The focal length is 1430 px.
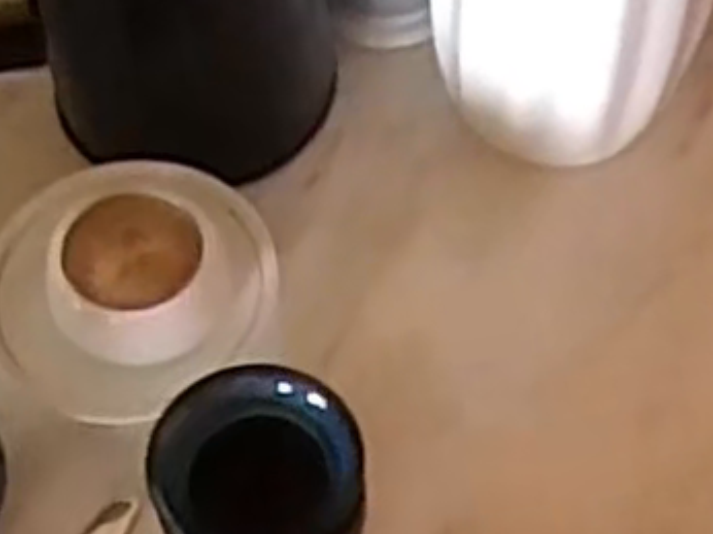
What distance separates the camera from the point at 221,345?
17.92 inches

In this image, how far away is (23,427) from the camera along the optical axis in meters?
0.453

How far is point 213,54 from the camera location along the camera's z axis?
0.482 meters

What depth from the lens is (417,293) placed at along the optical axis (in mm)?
479

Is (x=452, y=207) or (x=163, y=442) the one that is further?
(x=452, y=207)

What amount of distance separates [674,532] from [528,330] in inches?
3.24

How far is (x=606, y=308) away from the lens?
18.79 inches

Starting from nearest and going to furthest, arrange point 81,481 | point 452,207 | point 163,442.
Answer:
1. point 163,442
2. point 81,481
3. point 452,207

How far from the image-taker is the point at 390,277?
482mm

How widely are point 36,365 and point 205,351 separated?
0.055 meters

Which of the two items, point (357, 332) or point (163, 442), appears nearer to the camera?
point (163, 442)

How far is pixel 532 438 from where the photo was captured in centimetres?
45.9

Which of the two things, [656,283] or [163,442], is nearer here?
[163,442]

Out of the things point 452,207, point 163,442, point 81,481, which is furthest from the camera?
point 452,207

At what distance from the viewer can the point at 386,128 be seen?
52.3 cm

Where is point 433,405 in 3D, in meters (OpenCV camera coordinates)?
(0.025, 0.045, 0.461)

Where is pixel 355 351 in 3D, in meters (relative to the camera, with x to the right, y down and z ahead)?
(0.000, 0.028, 0.465)

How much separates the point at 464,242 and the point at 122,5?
5.42 inches

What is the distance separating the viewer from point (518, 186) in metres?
0.505

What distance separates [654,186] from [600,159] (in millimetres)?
23

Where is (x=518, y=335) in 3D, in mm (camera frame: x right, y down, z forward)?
(54, 23, 474)

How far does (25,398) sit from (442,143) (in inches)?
6.83

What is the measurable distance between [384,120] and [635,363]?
0.433ft
